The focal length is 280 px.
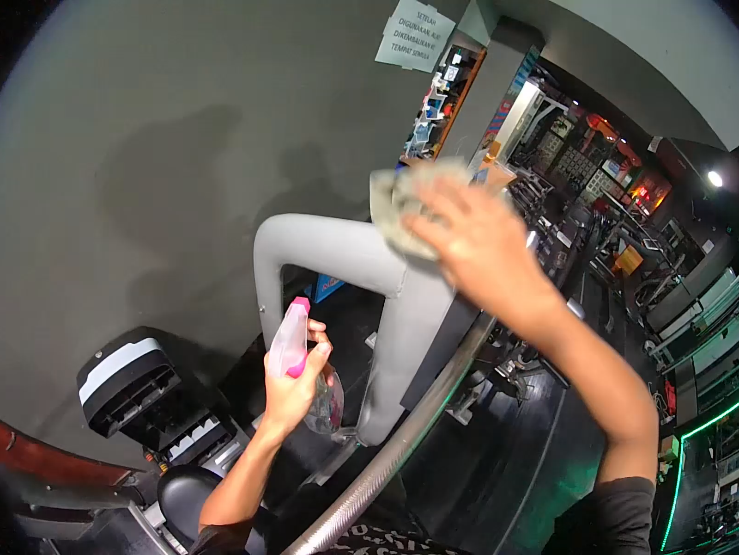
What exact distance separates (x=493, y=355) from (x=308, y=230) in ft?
1.25

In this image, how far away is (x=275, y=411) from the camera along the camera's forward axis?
26.5 cm

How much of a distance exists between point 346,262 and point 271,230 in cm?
25.3

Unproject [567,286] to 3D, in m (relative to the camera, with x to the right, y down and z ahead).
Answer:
(0.924, 0.032, 1.096)

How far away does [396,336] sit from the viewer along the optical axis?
0.46 metres

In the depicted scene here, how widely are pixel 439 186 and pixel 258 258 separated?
578 millimetres

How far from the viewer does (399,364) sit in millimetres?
495

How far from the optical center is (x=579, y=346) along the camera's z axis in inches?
7.93

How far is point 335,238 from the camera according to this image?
0.46 meters

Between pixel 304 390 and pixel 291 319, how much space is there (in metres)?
0.07

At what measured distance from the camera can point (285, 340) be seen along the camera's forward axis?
0.836 feet

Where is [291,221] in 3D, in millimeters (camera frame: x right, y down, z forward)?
(-158, -113, 548)

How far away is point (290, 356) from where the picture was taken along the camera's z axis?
259 mm

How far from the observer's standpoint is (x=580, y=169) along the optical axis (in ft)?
16.76

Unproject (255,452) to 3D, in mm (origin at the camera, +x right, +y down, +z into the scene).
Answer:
(-133, 196, 258)

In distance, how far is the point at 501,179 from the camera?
209.1 cm
